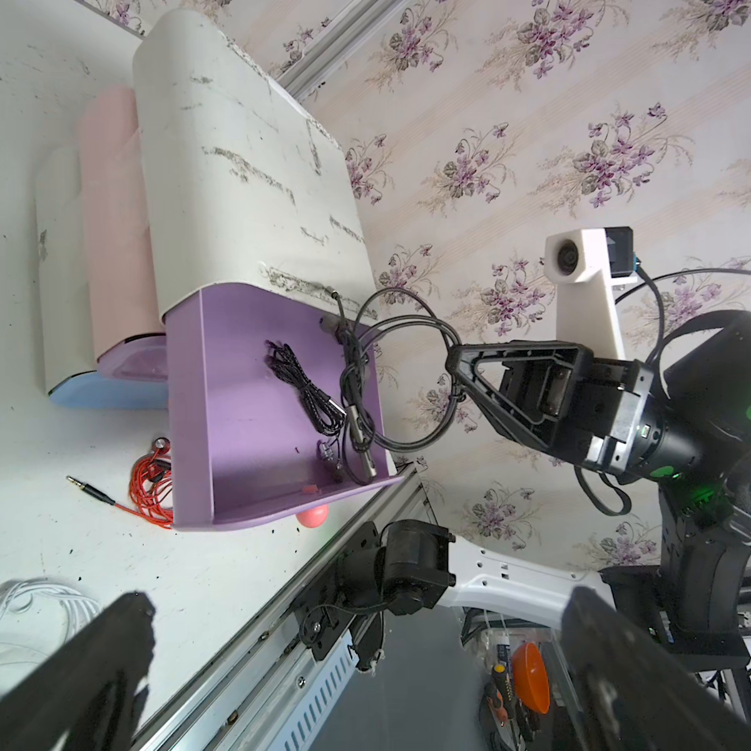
(1) If I'm looking through this camera, how far away is the open purple drawer at (260, 417)? [mm] Digits only.
Solution: 322
(2) Where does the open purple drawer at (260, 417) sit laterally compared with the fingertips? [mm] Digits only. Count left as positive.
Solution: +74
